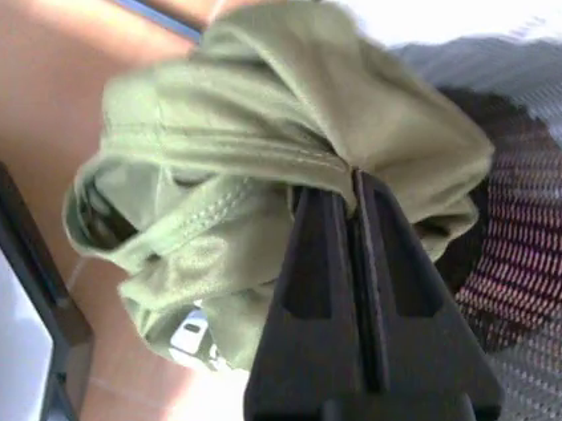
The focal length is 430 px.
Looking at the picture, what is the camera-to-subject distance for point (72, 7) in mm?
522

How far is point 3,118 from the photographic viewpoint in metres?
0.525

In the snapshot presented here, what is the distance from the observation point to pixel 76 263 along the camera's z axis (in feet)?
1.801

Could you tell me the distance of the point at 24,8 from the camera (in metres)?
0.514

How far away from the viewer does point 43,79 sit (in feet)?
1.727

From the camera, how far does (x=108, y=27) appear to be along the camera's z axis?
52.9 cm

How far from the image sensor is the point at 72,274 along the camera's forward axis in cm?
54.9

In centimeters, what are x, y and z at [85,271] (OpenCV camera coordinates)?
(-23.7, 7.5, 54.8)

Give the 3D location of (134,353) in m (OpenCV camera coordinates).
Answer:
(-0.183, 0.182, 0.565)

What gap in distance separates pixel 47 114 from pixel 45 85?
34 mm

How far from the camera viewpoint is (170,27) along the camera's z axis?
0.532 m

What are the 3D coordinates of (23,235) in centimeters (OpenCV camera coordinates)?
(-19.8, 2.0, 34.9)

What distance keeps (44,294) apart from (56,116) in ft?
0.893

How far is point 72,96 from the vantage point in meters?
0.533
